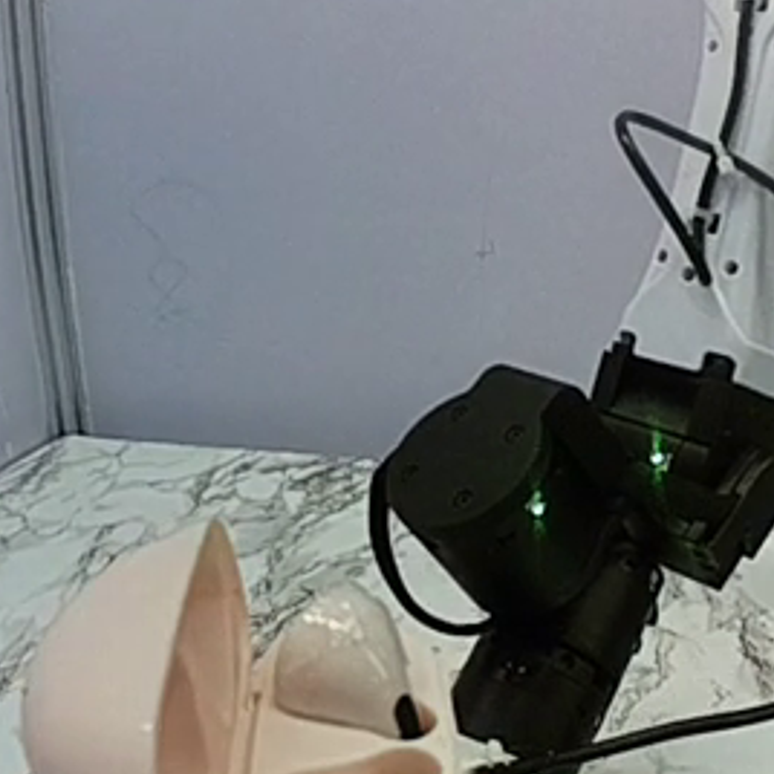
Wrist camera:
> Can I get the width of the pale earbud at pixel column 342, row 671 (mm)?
13 mm
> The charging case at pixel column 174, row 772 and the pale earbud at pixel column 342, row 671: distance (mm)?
22 mm
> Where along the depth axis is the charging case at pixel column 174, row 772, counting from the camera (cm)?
7.7 cm
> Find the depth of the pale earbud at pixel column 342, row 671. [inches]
3.7 in
